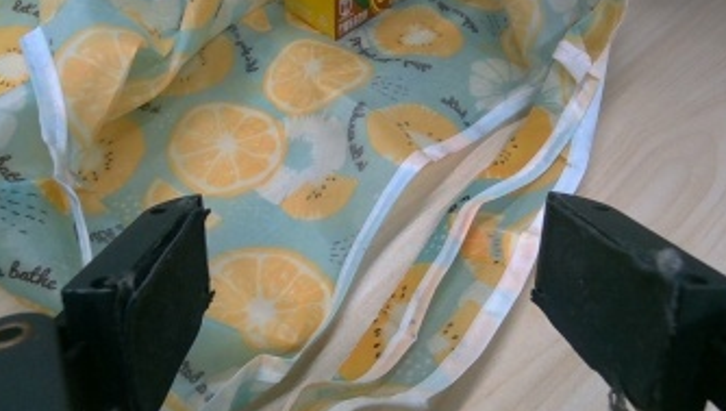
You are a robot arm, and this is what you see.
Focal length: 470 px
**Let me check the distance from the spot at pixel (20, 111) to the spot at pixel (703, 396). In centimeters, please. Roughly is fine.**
18cm

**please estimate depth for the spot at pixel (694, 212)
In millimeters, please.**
191mm

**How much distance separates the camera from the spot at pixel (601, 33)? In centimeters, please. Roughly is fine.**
20cm

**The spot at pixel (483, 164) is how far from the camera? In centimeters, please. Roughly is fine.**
20cm

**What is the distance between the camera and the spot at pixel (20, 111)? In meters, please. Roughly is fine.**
0.14m

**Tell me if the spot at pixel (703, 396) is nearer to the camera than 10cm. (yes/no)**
Yes

